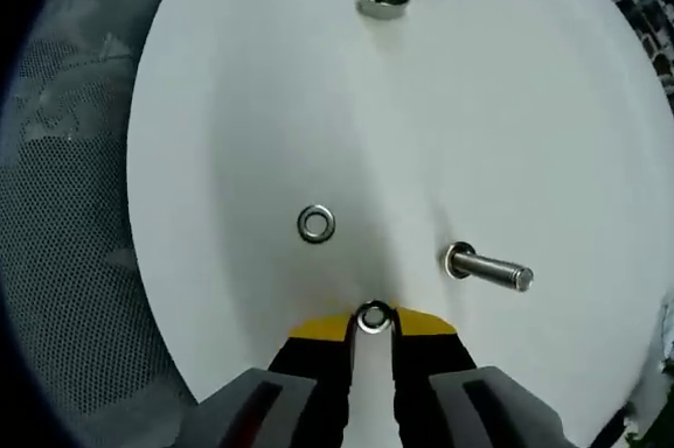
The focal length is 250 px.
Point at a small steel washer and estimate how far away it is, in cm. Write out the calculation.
Position in the image: (318, 210)
Endpoints: (315, 204), (315, 243)
Apparent span = 243 - 204 = 39 px
Physical span ~ 1.9 cm
Depth = focal length * physical span / apparent span = 250 * 1.9 / 39 = 12.2 cm
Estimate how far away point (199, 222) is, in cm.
11.7
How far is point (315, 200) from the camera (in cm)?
12.3
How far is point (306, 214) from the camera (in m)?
0.12
